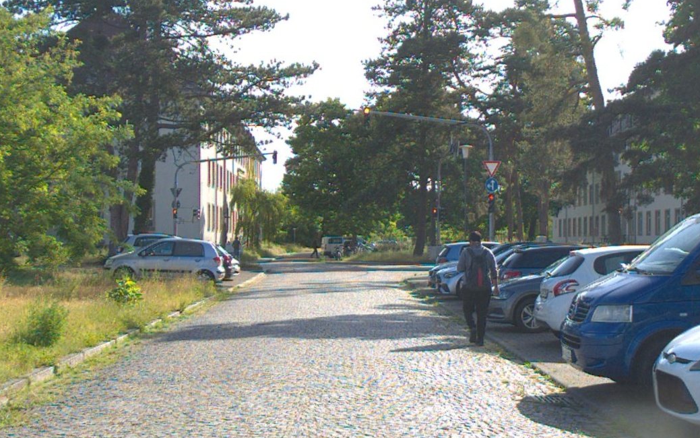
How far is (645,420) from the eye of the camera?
1005cm

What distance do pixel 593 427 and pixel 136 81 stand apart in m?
43.2

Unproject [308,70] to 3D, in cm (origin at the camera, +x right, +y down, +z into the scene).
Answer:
(-204, -709, 5452)

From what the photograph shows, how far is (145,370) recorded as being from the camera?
13.2 m

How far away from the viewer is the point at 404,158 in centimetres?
7855

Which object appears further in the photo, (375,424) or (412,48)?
(412,48)

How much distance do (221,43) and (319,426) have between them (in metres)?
50.9

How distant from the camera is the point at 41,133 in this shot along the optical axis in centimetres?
3136

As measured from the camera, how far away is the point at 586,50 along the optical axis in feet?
167

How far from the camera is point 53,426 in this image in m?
9.55

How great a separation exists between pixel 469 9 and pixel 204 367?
65.1 metres

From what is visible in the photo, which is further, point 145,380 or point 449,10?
point 449,10

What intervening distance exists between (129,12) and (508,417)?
4234 centimetres

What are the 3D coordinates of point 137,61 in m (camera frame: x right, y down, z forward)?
(-10.13, -7.14, 51.99)

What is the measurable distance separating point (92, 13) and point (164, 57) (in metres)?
3.89

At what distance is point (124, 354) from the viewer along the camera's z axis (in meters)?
15.5

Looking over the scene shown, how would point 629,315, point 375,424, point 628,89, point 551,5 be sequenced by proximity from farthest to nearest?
point 551,5
point 628,89
point 629,315
point 375,424

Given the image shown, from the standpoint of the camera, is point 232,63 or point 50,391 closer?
point 50,391

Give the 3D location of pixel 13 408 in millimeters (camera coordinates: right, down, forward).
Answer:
(-3355, 1806, 10874)

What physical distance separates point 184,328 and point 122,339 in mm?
2792

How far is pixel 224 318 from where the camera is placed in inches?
882

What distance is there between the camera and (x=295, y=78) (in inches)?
2162

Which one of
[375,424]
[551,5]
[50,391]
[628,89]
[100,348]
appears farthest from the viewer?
[551,5]
